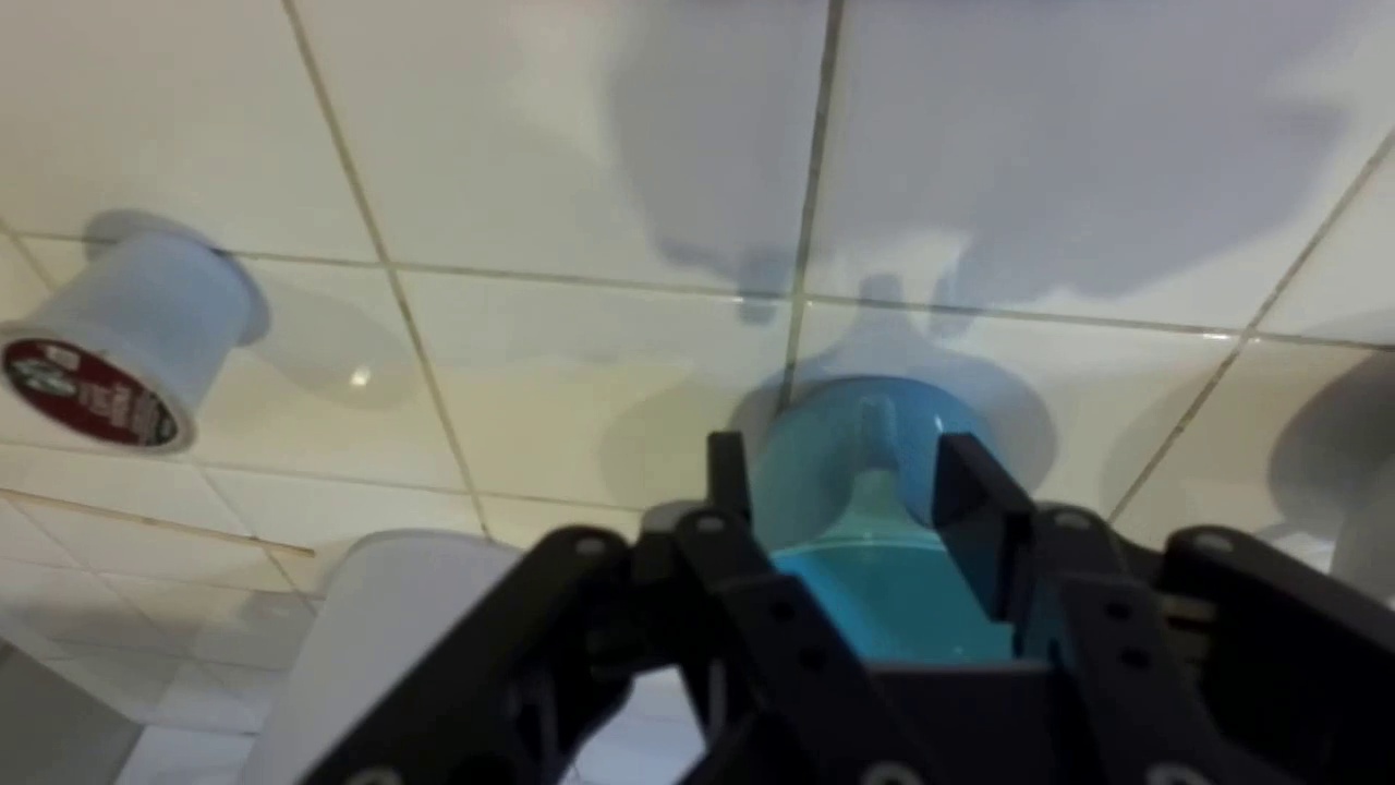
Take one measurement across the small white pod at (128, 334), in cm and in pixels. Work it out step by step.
Physical size ≈ 6.0 cm
Opposite edges: (66, 428), (196, 234)
Size in pixels = sqrt((196 - 66)^2 + (428 - 234)^2) = 234 px
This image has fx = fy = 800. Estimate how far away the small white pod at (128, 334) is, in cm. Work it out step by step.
Depth = focal length * physical size / size in pixels = 800 * 6.0 / 234 = 20.5 cm
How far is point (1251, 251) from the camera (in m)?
0.18
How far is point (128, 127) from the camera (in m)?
0.19
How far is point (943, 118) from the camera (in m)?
0.17
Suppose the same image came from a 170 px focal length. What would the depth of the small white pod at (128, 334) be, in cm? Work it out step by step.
Depth = focal length * physical size / size in pixels = 170 * 6.0 / 234 = 4.4 cm
